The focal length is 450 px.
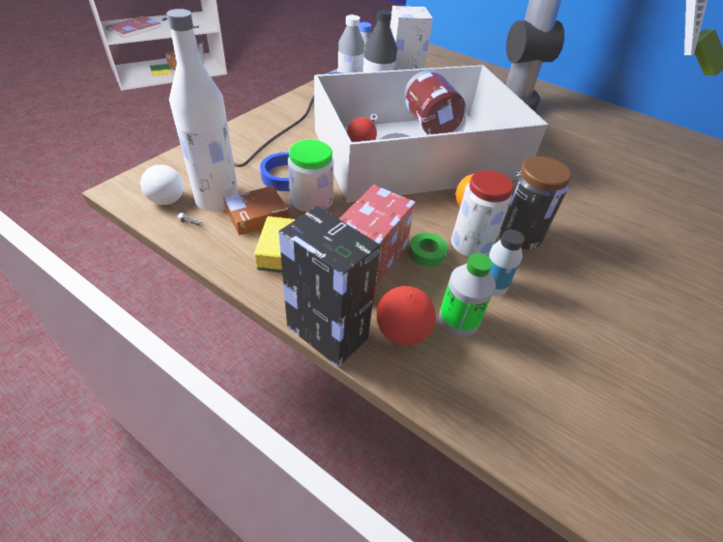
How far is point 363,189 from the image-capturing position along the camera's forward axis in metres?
0.818

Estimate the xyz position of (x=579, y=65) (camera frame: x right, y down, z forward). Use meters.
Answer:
(0.569, -0.537, 1.181)

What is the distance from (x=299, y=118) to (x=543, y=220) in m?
0.591

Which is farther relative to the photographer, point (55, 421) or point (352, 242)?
point (55, 421)

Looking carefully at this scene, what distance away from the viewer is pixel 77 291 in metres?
0.502

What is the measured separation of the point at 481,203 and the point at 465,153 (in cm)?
19.6

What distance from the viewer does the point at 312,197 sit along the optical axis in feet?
2.522

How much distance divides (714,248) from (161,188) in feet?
3.174

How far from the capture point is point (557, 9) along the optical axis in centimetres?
96.4

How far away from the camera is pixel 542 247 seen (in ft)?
2.553

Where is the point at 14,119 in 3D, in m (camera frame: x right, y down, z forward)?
(-1.578, -0.689, 2.065)

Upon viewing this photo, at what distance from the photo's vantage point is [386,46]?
0.923 metres

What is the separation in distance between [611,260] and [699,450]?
1.068 ft

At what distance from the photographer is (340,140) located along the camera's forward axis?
793 millimetres

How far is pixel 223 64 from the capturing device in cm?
248.3

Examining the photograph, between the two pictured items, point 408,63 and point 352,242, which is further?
point 408,63

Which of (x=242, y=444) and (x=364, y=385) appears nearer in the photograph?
(x=242, y=444)
